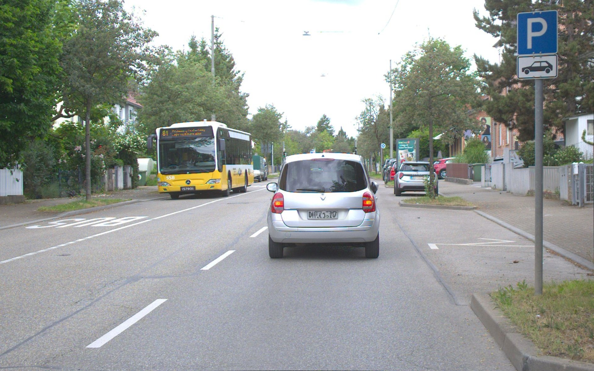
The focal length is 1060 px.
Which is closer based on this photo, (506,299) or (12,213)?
(506,299)

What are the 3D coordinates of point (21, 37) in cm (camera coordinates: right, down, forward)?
(-761, -398, 2952)

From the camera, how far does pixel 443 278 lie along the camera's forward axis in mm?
12886

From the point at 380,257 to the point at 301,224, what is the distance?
4.20ft

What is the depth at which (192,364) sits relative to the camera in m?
7.95

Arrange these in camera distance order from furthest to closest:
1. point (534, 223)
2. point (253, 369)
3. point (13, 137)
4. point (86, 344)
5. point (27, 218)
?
point (13, 137), point (27, 218), point (534, 223), point (86, 344), point (253, 369)

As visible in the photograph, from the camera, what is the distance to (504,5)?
42.4m

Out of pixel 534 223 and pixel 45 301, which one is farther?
pixel 534 223

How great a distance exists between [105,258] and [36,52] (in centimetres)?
1531

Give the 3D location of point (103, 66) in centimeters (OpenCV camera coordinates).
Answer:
(-624, -373, 3455)

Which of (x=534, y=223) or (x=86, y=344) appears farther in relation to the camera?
(x=534, y=223)

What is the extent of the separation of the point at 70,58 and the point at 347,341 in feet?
93.6

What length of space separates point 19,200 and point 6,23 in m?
7.10

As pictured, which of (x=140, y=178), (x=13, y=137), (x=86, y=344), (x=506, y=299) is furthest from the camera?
(x=140, y=178)

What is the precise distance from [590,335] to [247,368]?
98.9 inches

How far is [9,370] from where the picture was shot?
763 centimetres

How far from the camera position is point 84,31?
35815 millimetres

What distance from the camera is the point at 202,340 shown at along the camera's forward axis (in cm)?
882

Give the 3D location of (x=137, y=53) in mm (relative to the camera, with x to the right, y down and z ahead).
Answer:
(-5053, -4105, 34103)

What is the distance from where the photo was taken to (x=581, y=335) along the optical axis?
25.2 feet

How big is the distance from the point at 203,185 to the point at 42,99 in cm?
1136

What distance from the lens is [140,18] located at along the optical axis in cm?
3569

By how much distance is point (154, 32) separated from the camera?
35.5 metres
